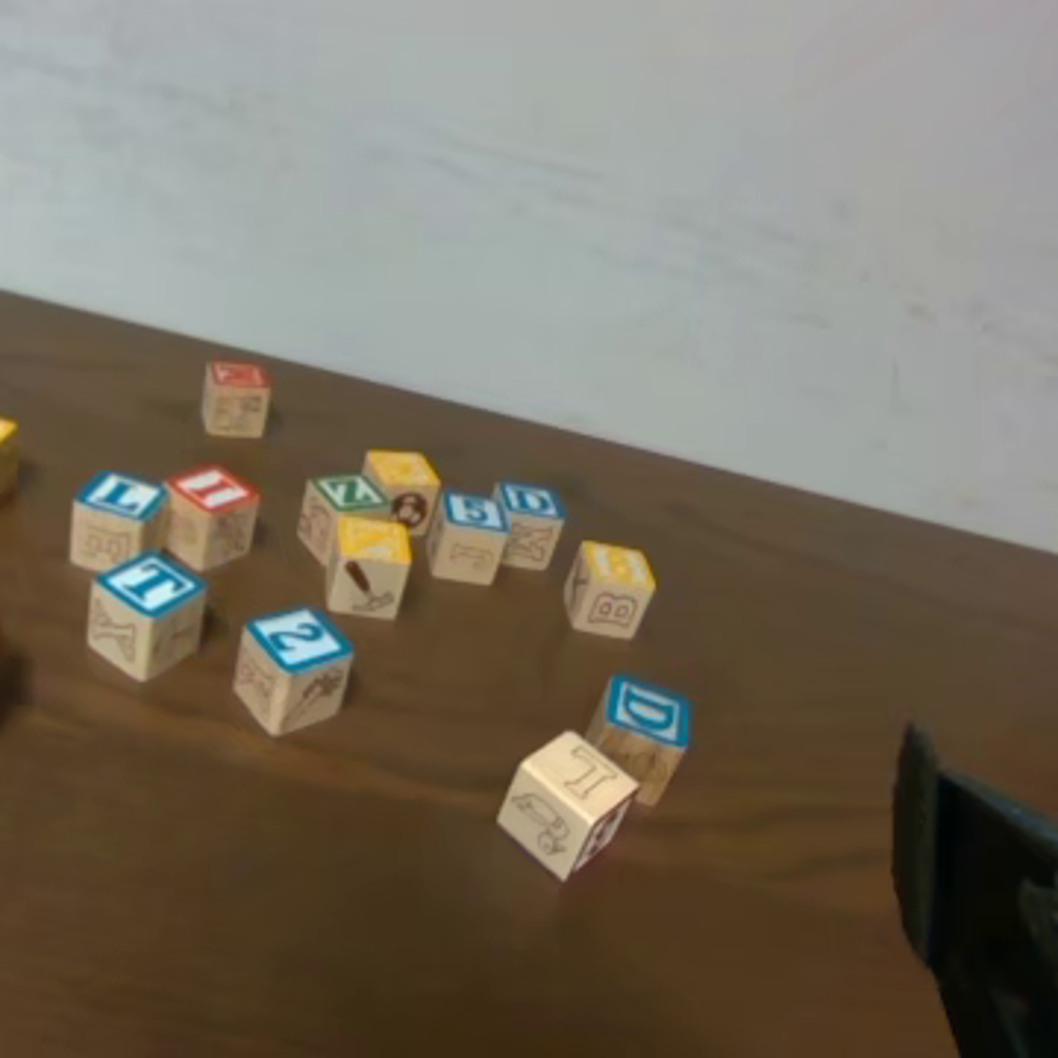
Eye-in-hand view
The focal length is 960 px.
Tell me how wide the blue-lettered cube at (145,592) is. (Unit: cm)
The breadth of the blue-lettered cube at (145,592) is about 4.0 cm.
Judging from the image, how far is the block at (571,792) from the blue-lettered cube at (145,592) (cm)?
The distance of the block at (571,792) from the blue-lettered cube at (145,592) is about 16.2 cm.
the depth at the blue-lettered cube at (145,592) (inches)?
From where the picture was taken, the blue-lettered cube at (145,592) is about 13.4 in away.
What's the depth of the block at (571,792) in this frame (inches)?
From the viewpoint of this photo, the block at (571,792) is 12.1 in away.
